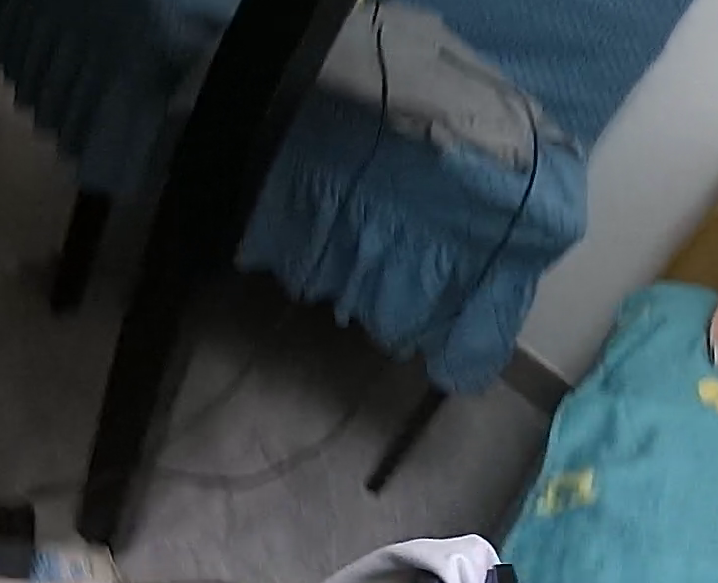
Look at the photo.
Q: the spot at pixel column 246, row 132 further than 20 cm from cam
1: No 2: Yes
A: 2
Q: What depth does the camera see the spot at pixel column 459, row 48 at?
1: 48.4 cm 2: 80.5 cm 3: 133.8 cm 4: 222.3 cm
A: 2
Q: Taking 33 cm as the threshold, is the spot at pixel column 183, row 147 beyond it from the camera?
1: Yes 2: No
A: 1
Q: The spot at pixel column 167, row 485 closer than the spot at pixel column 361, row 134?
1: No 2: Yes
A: 1
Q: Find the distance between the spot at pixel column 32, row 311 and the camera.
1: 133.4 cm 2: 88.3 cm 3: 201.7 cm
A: 2
